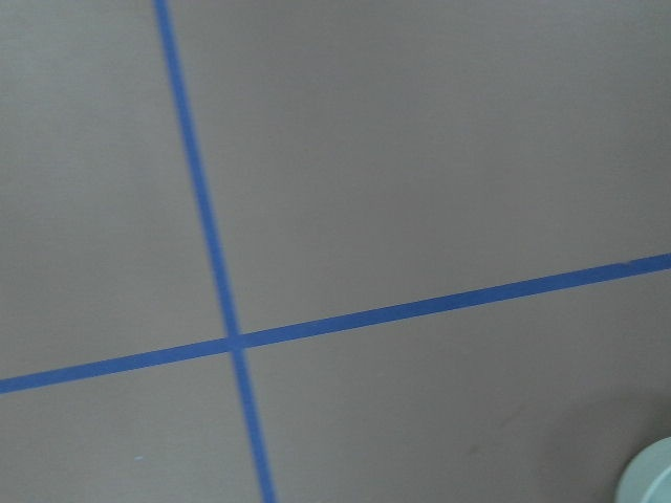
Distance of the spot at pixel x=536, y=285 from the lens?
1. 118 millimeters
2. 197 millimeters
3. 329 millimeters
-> 3
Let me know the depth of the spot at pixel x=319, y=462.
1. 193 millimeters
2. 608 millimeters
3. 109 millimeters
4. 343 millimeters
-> 4
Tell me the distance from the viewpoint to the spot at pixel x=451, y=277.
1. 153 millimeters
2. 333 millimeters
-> 2
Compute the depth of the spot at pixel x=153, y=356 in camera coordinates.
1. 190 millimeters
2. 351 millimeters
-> 2
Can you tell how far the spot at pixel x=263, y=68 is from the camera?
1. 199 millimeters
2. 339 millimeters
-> 2
